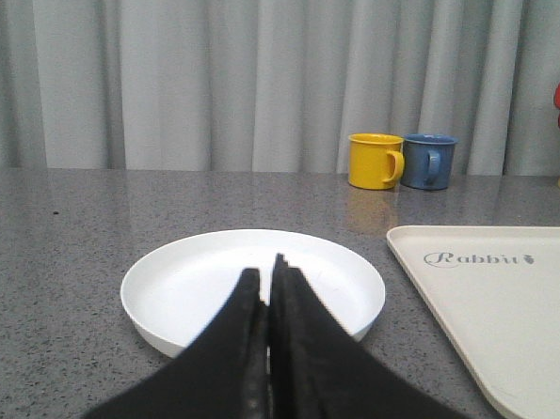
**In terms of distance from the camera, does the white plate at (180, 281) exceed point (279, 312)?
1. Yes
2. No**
1

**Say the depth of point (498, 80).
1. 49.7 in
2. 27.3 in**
2

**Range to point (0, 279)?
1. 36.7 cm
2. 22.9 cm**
1

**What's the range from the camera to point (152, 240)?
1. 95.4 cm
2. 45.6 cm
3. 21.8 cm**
2

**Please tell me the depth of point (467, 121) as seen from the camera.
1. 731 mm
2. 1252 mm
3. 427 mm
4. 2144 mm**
1

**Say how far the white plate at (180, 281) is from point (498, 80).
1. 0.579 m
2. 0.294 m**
1

